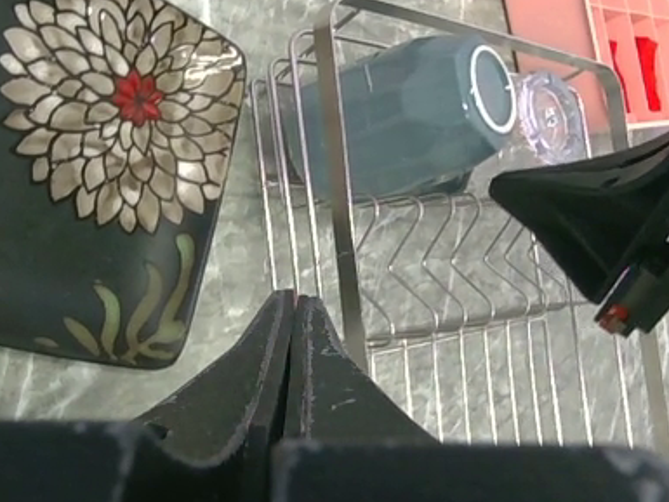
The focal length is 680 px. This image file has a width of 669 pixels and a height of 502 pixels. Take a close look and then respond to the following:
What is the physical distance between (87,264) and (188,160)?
80mm

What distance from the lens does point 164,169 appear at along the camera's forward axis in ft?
1.197

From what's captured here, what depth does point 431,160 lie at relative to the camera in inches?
14.06

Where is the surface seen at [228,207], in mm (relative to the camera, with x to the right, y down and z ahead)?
(-63, -26, 405)

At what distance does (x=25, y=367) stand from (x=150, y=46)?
0.585 feet

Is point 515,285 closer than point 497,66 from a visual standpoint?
No

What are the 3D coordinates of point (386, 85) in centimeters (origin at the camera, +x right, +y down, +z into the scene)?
(2.7, -8.6, 35.3)

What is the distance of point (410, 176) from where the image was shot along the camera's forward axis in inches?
14.64

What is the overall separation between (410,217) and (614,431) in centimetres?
34.3

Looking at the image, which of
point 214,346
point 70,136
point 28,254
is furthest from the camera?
point 214,346

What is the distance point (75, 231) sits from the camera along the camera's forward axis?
33.2 centimetres

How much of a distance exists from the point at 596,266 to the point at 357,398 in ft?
0.861

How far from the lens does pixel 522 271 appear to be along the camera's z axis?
606 mm

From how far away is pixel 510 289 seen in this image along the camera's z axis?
59.1cm

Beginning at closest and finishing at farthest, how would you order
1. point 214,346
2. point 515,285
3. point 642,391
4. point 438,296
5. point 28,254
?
point 28,254
point 214,346
point 438,296
point 515,285
point 642,391

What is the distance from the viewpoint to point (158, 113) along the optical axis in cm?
36.8

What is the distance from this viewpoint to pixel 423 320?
512 mm

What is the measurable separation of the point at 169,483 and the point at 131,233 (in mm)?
322

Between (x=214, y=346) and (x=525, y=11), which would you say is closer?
(x=214, y=346)

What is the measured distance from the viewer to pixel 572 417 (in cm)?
63.2

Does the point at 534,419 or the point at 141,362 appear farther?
the point at 534,419

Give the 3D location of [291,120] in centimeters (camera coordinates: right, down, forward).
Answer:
(-2.8, -8.5, 44.1)

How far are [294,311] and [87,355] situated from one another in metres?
0.216
